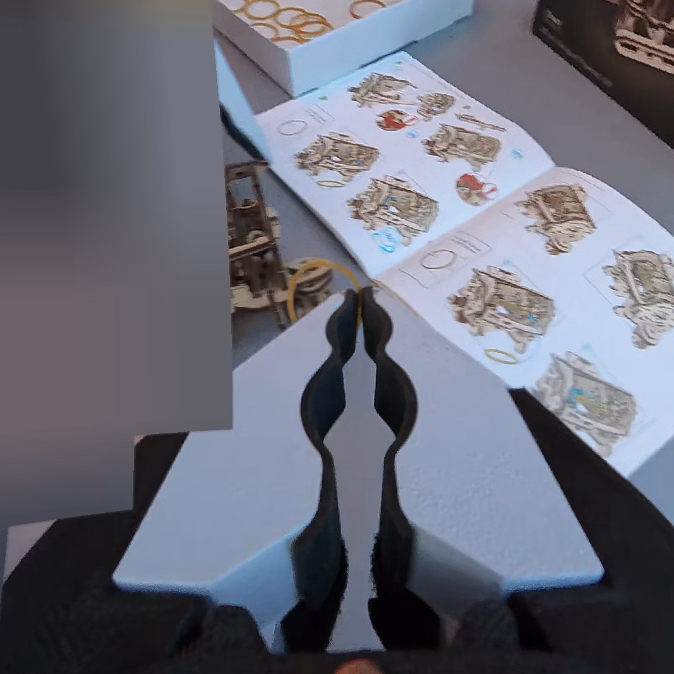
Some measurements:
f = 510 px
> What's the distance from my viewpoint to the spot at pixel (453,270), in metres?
0.258
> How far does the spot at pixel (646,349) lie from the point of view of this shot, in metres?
0.238
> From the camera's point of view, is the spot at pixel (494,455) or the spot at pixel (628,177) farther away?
spot at pixel (628,177)
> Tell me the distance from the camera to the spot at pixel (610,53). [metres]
0.322
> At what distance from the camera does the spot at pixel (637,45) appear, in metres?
0.302
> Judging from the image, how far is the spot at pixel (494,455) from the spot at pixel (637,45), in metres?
0.338
